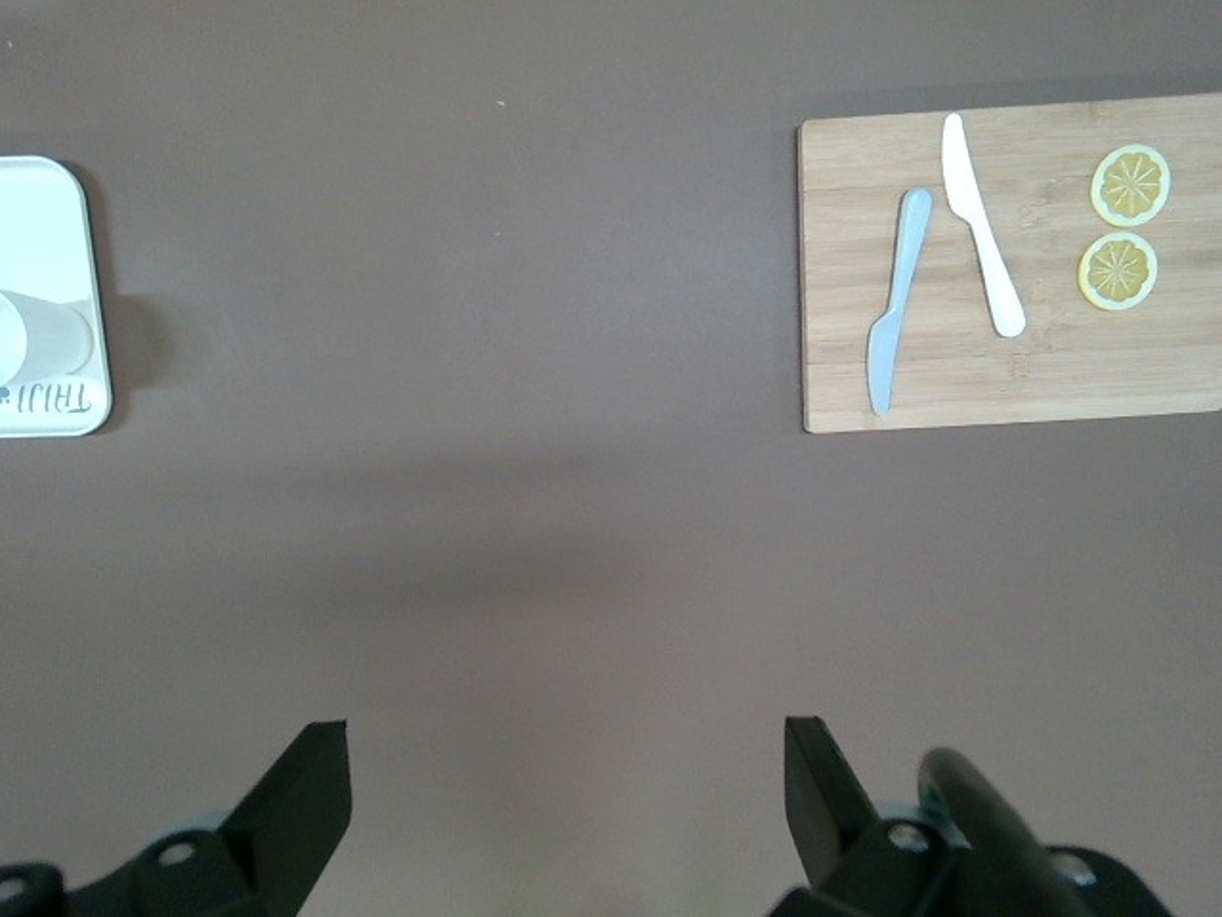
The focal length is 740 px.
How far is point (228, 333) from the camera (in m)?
0.599
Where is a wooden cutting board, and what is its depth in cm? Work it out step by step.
Pixel: (1083, 362)
Endpoints: (1005, 107), (1022, 420)
Size in the image = √((1022 - 1005)² + (420 - 107)²) = 313 px
Actual size ≈ 24.2 cm
Depth = focal length × actual size / size in the image = 740 × 24.2 / 313 = 57.2 cm
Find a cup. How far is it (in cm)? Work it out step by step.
Pixel: (44, 335)
Endpoints: (46, 302), (46, 377)
Size in the image = 377 - 302 = 75 px
Actual size ≈ 5.8 cm
Depth = focal length × actual size / size in the image = 740 × 5.8 / 75 = 57.2 cm
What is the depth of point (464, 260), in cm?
58.8
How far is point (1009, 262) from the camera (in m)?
0.575
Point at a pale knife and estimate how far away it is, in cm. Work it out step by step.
Pixel: (965, 201)
Endpoints: (943, 126), (1011, 335)
Size in the image = √((1011 - 943)² + (335 - 126)²) = 220 px
Actual size ≈ 17.0 cm
Depth = focal length × actual size / size in the image = 740 × 17.0 / 220 = 57.2 cm
